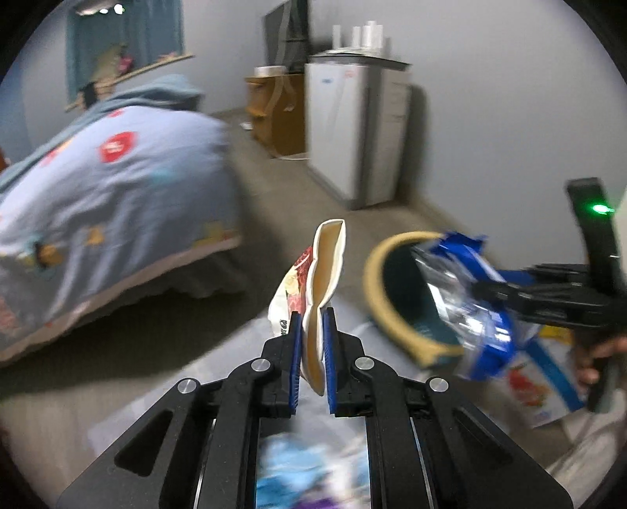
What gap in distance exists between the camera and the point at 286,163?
1262 mm

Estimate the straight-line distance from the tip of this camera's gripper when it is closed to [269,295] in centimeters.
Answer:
56.0

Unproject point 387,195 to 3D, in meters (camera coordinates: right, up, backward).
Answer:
(0.316, 0.272, -0.978)

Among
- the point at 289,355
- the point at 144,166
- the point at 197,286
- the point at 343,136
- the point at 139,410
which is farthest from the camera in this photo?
the point at 343,136

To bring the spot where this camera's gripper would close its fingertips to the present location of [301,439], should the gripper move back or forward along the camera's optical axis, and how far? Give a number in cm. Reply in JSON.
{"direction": "forward", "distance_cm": 11.0}

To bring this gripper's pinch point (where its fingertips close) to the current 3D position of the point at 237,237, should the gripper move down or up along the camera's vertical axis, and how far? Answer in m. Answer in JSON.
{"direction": "up", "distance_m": 0.072}

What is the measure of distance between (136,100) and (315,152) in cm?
79.7

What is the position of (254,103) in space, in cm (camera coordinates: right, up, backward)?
(-36.4, 95.9, -123.8)

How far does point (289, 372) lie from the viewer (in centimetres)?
7.6

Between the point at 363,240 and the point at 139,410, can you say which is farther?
the point at 363,240

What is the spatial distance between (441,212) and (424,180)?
14.6cm

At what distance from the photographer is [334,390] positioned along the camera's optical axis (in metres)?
0.069

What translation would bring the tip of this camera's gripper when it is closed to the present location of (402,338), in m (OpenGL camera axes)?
(0.122, -0.075, -0.173)

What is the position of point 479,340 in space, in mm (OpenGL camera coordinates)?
(143, -70, -164)

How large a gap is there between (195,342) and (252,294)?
21.5 cm

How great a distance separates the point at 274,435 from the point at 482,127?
2.913ft

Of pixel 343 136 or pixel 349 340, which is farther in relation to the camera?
pixel 343 136

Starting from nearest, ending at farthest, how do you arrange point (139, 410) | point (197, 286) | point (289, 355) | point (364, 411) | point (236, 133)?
point (364, 411) < point (289, 355) < point (139, 410) < point (197, 286) < point (236, 133)

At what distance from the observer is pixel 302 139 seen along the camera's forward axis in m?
1.284

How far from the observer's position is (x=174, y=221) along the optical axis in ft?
1.085

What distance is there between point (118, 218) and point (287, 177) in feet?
3.060

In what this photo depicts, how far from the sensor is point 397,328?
310mm

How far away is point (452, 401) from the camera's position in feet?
0.174

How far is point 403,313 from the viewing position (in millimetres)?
583

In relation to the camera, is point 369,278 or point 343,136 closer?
point 369,278

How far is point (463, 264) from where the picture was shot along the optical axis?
0.191 m

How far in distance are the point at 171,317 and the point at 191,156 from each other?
0.490 meters
